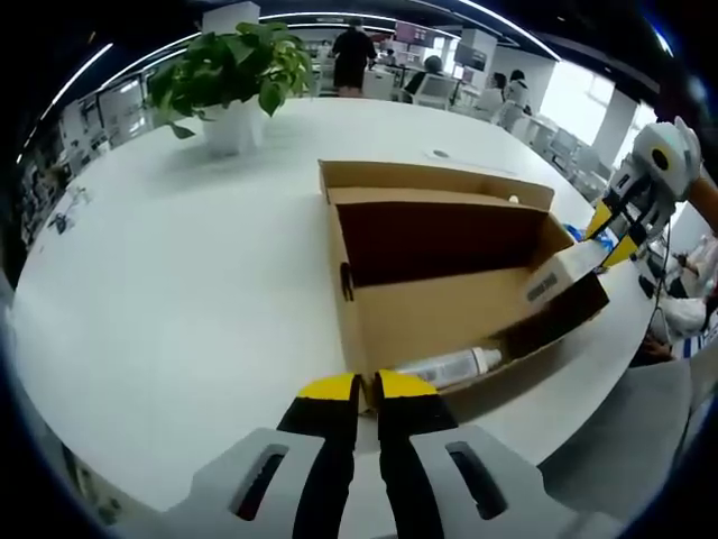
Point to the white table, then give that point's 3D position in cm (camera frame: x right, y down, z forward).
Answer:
(168, 293), at (-23.4, 3.1, 20.5)

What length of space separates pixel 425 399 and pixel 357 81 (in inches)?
117.19

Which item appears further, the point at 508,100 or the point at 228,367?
the point at 508,100

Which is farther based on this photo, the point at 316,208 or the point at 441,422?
the point at 316,208

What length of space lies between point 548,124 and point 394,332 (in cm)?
554.7

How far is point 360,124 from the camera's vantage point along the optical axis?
22.96 inches

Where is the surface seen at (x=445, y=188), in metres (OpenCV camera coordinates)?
(0.133, -0.135, 0.372)

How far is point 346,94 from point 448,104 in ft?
4.06

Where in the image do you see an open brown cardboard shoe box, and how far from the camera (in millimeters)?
[449,303], 247 millimeters

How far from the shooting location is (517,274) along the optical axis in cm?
28.9

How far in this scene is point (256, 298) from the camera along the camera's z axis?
223mm

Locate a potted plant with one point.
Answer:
(229, 79)

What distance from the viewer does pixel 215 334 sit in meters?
0.19

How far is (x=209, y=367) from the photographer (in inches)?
6.66

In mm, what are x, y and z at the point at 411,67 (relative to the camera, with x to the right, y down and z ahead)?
(567, -2610, 2251)

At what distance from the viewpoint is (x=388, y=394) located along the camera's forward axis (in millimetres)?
86

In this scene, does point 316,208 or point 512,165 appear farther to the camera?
point 512,165

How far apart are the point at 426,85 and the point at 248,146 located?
8.020 ft

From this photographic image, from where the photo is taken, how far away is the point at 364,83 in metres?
2.28

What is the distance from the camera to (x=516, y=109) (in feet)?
8.25
